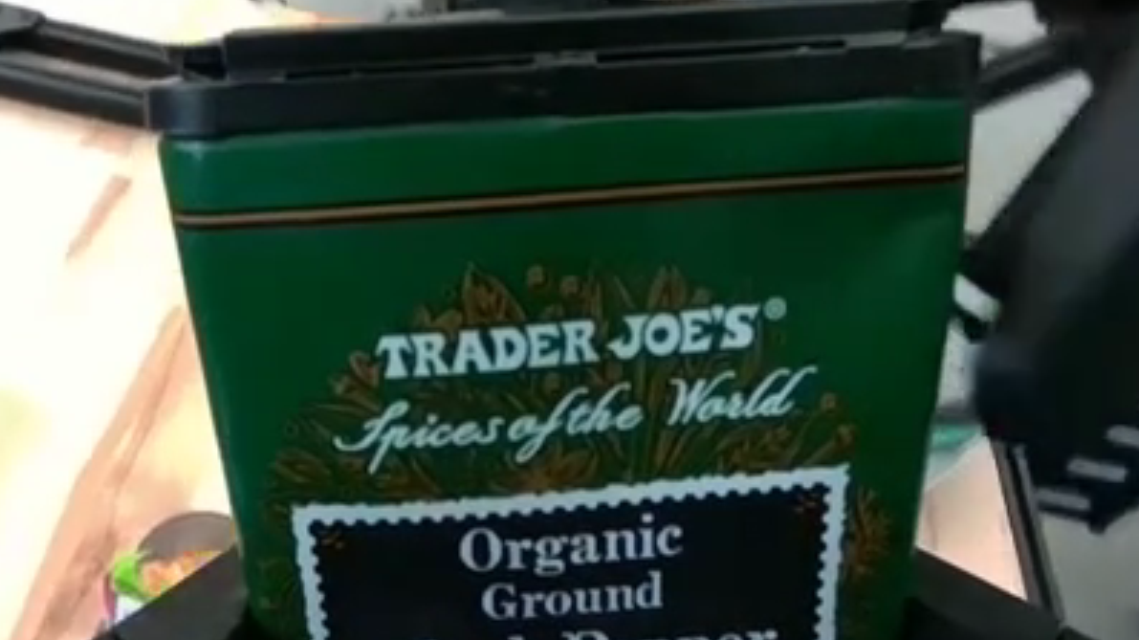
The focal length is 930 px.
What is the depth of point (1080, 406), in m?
0.07
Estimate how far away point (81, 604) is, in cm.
42.7
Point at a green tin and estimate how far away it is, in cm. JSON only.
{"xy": [569, 236], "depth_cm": 6.4}
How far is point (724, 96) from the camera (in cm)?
6.1
